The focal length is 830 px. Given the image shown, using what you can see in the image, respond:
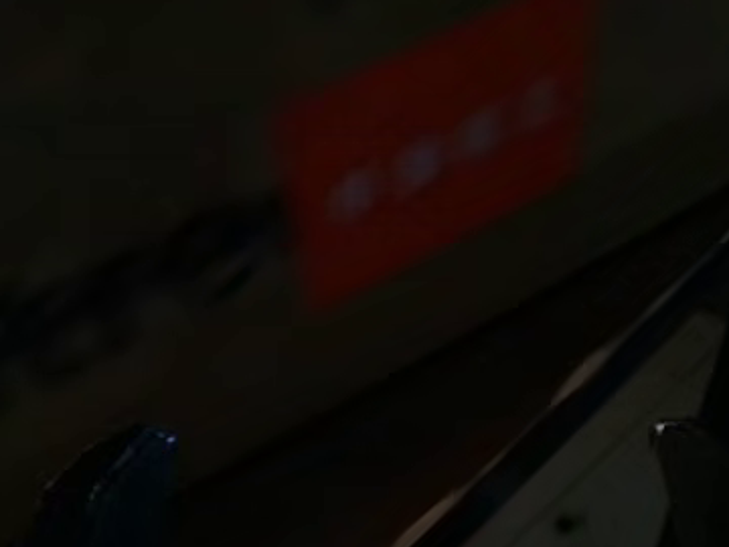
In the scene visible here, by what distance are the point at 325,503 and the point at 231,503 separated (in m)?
0.027

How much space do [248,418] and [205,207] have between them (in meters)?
0.078

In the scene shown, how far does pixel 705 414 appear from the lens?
63.2 centimetres

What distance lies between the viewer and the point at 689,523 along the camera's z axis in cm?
9.7

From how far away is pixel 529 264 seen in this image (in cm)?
27.4

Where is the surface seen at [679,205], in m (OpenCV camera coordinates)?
(0.116, -0.025, 0.309)

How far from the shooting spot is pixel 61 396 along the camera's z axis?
0.187 m

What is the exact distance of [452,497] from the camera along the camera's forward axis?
0.768 feet

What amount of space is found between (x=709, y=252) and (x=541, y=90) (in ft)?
0.364

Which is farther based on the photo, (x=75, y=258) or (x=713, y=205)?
(x=713, y=205)

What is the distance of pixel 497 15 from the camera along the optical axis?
0.204 metres

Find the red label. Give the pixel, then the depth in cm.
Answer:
[436,136], 21.5 cm

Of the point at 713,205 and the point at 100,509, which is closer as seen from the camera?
the point at 100,509

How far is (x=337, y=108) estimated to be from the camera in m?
0.190

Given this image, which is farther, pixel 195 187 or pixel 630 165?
pixel 630 165

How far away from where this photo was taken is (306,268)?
0.213 m

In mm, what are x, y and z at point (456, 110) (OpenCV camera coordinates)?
(23, -41, 214)

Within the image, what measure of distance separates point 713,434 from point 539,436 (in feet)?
0.546
